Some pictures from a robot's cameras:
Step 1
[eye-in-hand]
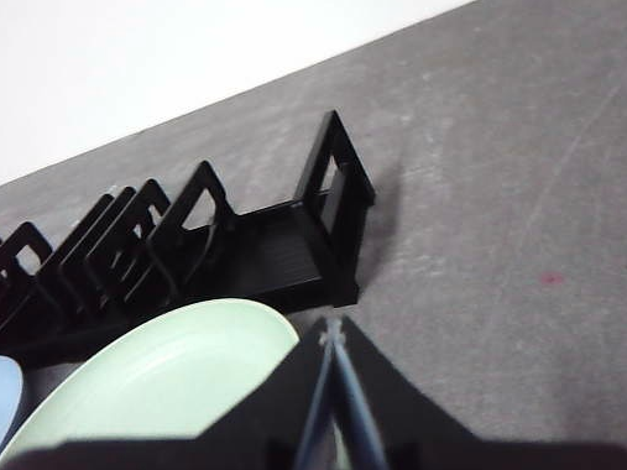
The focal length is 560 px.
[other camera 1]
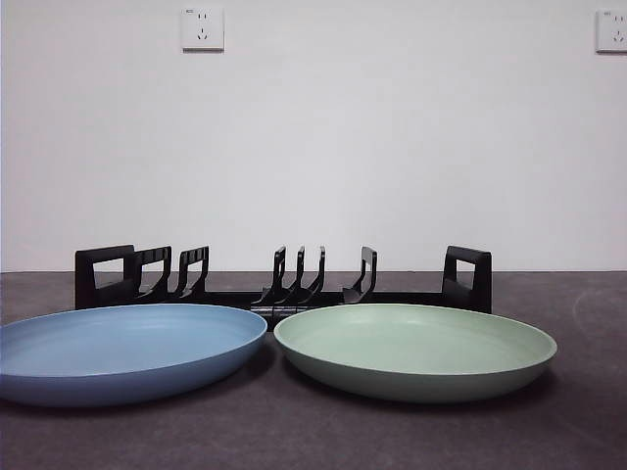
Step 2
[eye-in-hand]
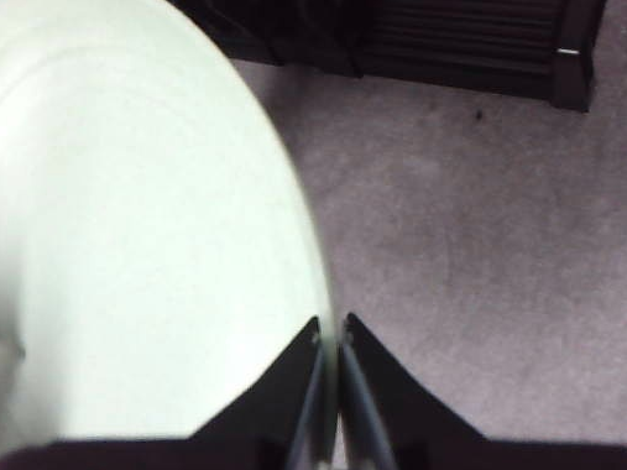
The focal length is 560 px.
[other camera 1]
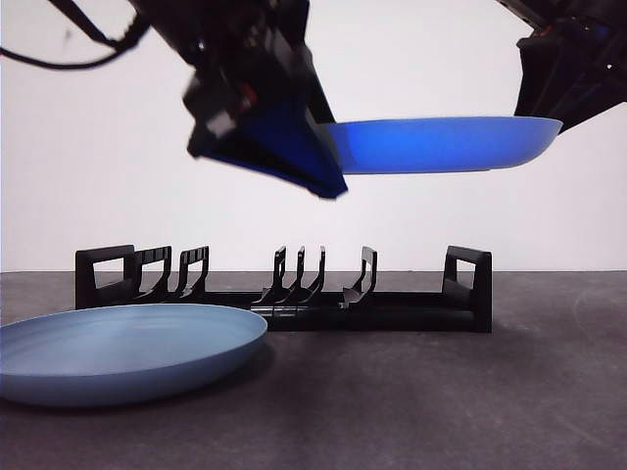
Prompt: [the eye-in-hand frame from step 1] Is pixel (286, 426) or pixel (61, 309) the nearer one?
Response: The nearer one is pixel (286, 426).

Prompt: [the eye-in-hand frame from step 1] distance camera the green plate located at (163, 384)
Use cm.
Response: 35.7 centimetres, roughly.

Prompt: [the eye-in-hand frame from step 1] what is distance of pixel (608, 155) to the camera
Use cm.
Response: 33.9 centimetres.

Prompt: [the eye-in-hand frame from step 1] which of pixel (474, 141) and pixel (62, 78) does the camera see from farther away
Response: The more distant is pixel (62, 78).

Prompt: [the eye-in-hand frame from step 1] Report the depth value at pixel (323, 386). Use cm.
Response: Its depth is about 10.2 centimetres.

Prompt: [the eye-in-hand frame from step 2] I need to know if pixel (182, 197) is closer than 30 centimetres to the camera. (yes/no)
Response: Yes.

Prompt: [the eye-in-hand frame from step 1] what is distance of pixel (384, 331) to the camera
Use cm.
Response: Estimated at 30.9 centimetres.

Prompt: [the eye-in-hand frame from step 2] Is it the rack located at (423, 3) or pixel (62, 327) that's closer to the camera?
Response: Should be pixel (62, 327).

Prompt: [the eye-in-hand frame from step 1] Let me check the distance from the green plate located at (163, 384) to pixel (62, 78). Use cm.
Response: About 68.9 centimetres, straight-line.

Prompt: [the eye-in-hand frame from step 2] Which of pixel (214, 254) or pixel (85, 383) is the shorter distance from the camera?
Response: Pixel (214, 254) is in front.

